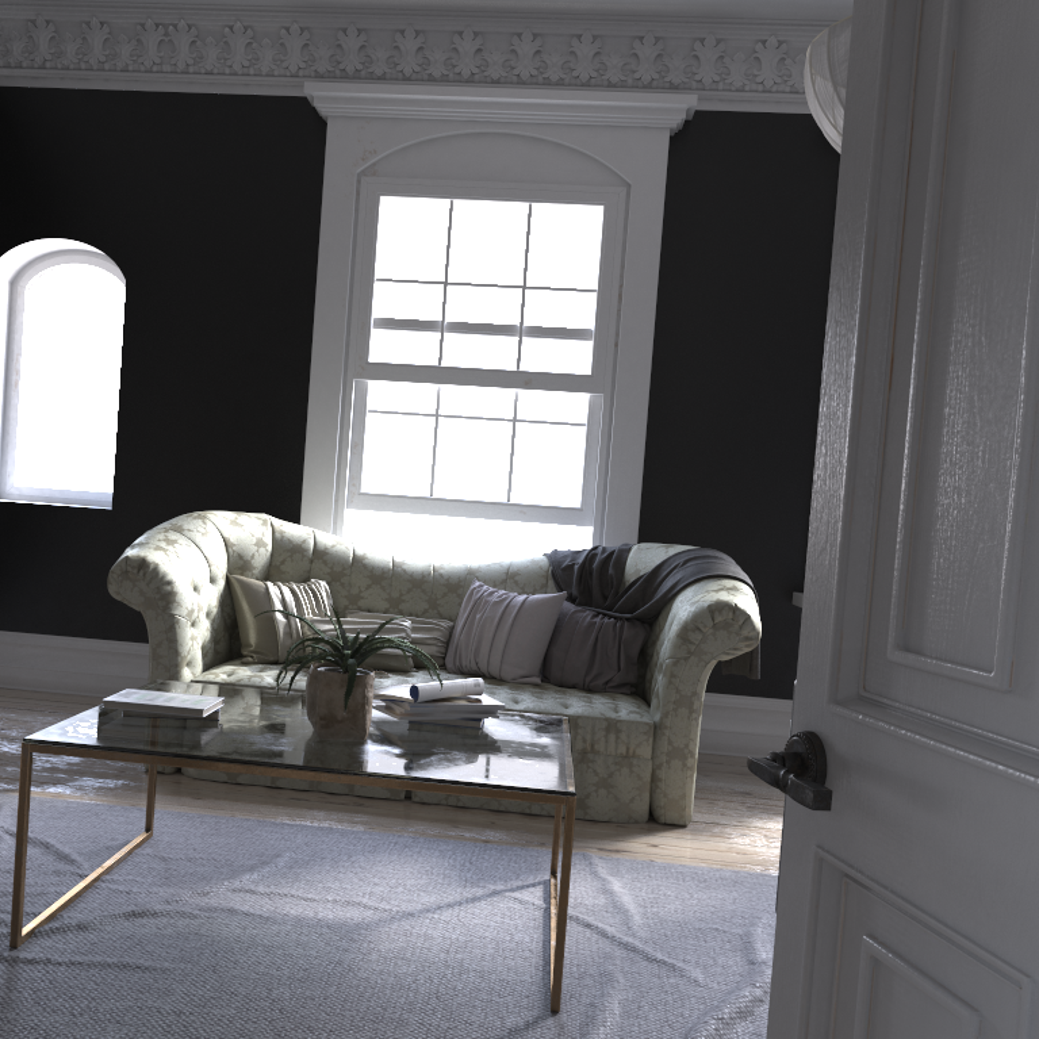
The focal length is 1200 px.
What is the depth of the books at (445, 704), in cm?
382.6
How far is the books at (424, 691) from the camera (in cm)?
382.3
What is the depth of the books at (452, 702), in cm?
382.3
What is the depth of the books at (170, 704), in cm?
357.9
